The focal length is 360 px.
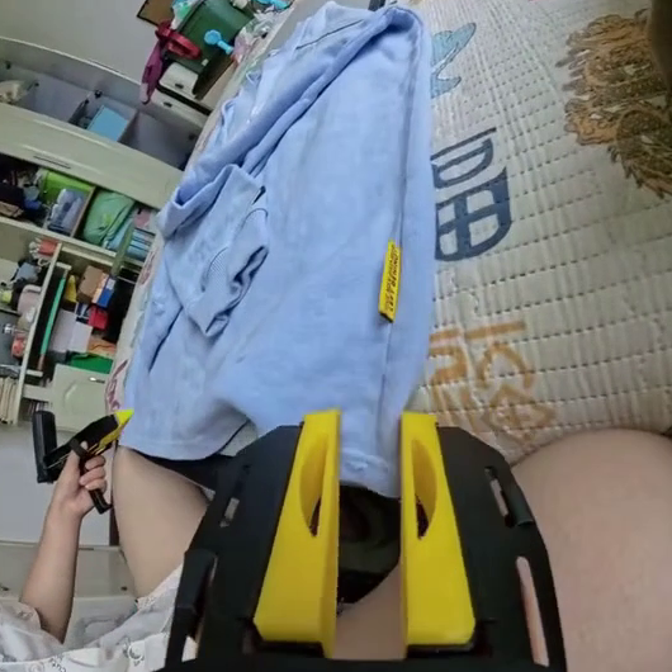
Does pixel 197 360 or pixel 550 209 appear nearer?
pixel 550 209

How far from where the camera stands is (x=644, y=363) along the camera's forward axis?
103mm

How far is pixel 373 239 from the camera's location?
0.206m

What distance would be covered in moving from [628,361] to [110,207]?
9.794 ft

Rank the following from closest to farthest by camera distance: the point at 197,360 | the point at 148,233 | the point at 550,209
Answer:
the point at 550,209
the point at 197,360
the point at 148,233

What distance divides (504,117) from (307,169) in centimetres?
16.0

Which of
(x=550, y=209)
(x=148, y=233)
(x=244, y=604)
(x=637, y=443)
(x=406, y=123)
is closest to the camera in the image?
(x=244, y=604)

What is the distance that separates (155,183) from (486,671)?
10.274 feet

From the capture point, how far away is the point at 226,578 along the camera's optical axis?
2.37 inches

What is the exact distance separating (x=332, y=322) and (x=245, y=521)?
0.439 feet

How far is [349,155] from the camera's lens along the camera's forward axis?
25.2 centimetres

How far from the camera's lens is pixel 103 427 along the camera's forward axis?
0.459 meters

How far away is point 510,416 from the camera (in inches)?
5.66

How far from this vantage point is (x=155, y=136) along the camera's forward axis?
8.824ft

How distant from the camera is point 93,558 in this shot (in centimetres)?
206.7

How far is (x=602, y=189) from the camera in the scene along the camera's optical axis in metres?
0.121

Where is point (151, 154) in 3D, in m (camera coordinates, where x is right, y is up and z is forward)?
(-1.555, 1.611, 2.730)

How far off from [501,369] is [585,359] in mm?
36

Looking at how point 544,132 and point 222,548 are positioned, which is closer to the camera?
point 222,548

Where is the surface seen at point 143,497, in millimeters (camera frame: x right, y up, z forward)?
(-308, -234, 478)

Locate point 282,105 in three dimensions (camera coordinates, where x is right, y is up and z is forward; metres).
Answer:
(-0.059, 0.246, 0.349)

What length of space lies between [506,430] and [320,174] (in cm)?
22.4
